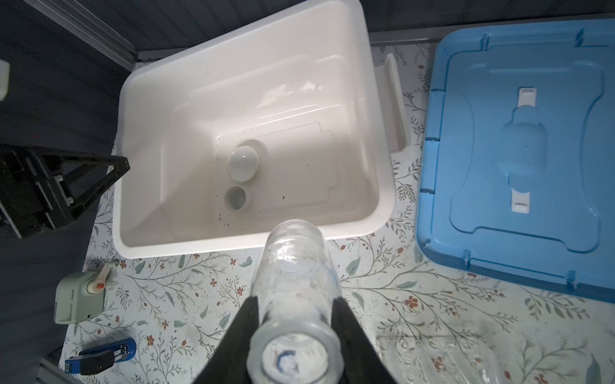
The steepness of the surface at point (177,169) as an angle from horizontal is 82 degrees.
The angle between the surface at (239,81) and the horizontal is 83 degrees.
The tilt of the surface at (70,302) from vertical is 79 degrees.
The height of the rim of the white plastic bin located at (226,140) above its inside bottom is 166 mm.
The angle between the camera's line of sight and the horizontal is 74 degrees.
